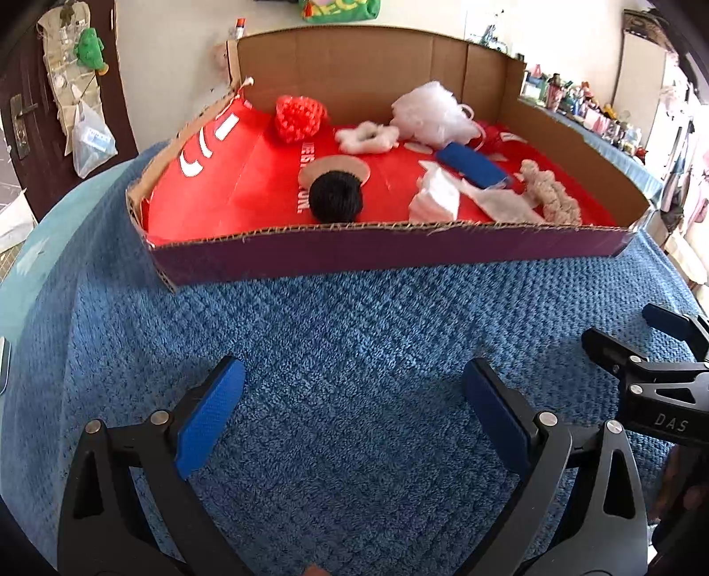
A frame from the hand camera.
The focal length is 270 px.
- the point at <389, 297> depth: 13.6 cm.
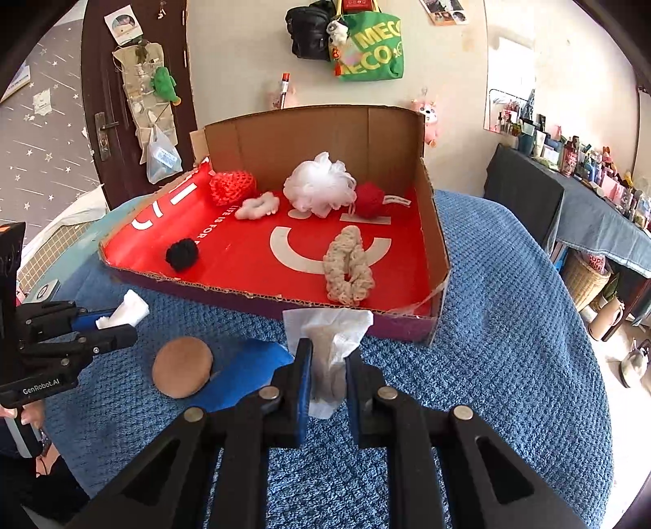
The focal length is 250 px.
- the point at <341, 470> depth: 11.2 cm.
